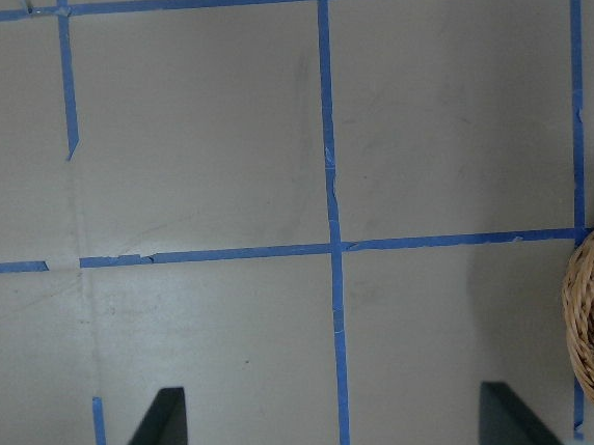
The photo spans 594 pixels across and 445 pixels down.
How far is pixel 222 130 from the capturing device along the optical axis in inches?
18.07

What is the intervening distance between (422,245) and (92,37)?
36.9 centimetres

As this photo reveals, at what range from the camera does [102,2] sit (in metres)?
0.448

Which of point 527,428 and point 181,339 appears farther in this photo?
point 181,339

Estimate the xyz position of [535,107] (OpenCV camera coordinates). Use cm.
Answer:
(22.5, -10.9, 45.7)

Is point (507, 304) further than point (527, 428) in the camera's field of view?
Yes

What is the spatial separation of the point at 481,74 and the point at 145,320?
0.400 m

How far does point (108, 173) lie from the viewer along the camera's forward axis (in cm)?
46.3

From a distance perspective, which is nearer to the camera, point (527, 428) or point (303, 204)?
point (527, 428)

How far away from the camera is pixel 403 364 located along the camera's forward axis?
1.578 ft

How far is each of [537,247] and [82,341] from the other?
45.6 centimetres

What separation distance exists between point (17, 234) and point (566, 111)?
541mm

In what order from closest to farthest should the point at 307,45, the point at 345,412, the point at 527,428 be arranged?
the point at 527,428, the point at 307,45, the point at 345,412

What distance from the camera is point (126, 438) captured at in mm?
488

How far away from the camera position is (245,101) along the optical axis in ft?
1.497

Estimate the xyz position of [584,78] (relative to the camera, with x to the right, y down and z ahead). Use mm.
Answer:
(270, -136, 455)

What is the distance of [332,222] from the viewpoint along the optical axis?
1.533 feet

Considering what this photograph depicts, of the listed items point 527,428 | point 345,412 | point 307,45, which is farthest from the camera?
point 345,412

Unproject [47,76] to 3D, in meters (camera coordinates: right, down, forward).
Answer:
(-0.236, -0.139, 0.454)

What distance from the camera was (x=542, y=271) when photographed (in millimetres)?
472

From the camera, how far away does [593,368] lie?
0.403 metres

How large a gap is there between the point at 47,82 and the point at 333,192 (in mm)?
291

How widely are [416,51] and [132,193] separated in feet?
0.989
